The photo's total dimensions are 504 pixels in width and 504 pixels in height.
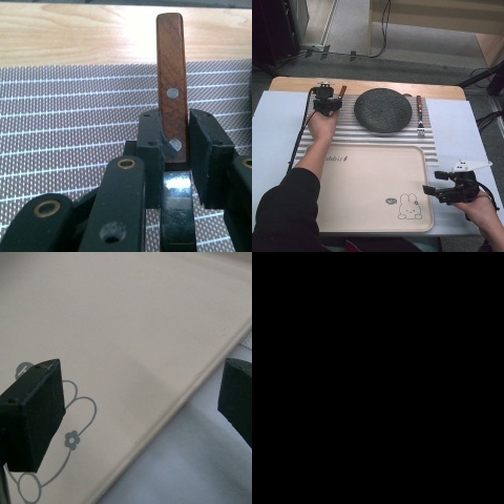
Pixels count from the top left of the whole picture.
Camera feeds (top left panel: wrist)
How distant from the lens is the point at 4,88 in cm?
15.6

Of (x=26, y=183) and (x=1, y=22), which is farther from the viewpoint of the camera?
(x=1, y=22)

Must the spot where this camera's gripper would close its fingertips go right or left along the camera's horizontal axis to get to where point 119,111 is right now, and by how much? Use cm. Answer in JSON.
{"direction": "left", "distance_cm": 2.6}

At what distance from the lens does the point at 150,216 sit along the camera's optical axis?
0.111m

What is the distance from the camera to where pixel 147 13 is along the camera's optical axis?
0.778 feet

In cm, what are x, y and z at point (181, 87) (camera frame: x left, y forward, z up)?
(-2.4, 9.8, 1.7)

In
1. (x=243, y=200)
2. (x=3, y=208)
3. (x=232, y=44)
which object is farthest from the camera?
(x=232, y=44)

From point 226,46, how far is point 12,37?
0.658ft

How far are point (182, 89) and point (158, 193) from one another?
46 millimetres

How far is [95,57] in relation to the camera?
20.4 centimetres

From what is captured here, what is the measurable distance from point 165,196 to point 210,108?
0.096m

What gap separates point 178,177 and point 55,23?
196 mm

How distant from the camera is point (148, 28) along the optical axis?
0.226 meters

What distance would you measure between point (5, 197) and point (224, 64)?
0.176 meters

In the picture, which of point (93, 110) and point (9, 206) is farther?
point (93, 110)

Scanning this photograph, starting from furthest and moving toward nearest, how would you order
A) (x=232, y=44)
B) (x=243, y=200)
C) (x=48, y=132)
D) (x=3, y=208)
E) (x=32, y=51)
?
(x=232, y=44), (x=32, y=51), (x=48, y=132), (x=3, y=208), (x=243, y=200)

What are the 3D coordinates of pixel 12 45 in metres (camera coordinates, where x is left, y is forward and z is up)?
(0.096, 0.204, 0.068)

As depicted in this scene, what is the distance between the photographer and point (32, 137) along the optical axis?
14.1 centimetres

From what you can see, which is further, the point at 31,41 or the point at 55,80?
the point at 31,41

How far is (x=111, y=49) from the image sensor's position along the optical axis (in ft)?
0.687

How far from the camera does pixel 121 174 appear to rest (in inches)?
2.70

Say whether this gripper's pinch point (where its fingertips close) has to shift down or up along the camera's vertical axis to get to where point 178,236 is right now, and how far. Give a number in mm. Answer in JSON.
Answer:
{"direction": "down", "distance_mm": 35}

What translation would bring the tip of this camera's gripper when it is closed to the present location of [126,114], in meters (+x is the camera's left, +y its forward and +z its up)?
(0.022, 0.043, 0.009)

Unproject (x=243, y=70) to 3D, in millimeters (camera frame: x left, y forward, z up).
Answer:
(-97, 177, 45)

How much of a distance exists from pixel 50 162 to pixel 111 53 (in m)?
0.117

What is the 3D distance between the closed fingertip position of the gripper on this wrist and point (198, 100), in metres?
0.063

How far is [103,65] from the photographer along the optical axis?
0.561ft
